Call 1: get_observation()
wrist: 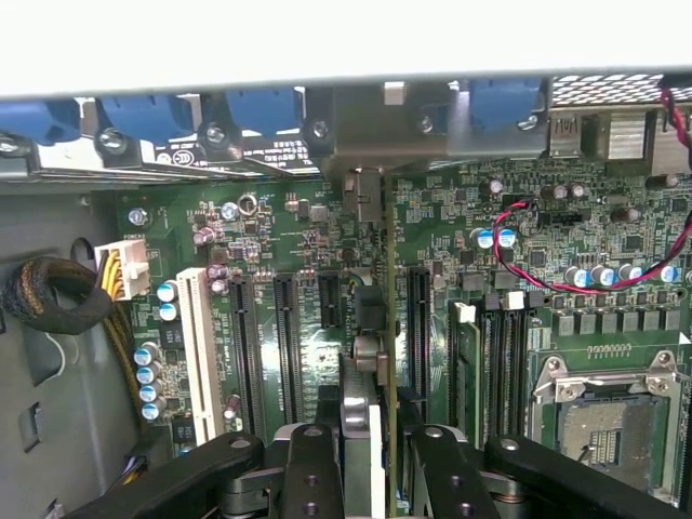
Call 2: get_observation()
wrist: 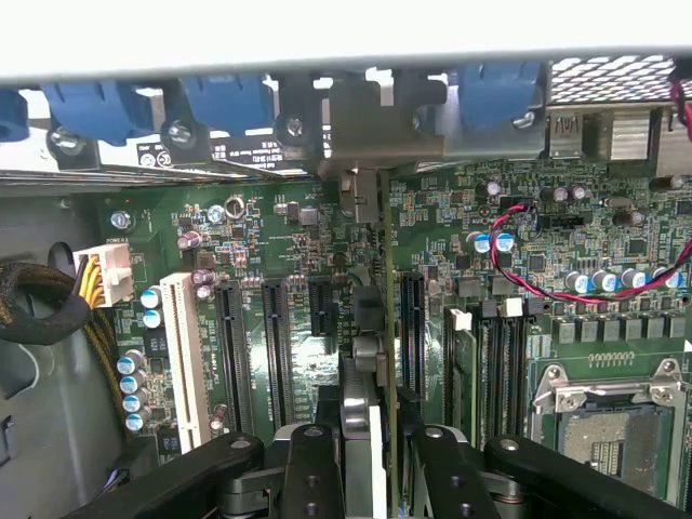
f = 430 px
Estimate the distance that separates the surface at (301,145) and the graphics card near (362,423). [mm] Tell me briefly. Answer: Best guess: 80mm.
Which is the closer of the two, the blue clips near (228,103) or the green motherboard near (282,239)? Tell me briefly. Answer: Closer: the blue clips
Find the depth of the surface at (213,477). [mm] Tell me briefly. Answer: It's about 86mm away.
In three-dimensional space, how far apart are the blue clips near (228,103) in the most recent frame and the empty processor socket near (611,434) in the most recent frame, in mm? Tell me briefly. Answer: Around 231mm.
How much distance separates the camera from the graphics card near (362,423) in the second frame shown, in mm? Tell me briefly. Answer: Roughly 120mm.
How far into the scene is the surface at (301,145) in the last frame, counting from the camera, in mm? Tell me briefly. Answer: It's about 76mm away.
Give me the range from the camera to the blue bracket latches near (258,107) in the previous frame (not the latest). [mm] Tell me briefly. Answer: I'd say 70mm.
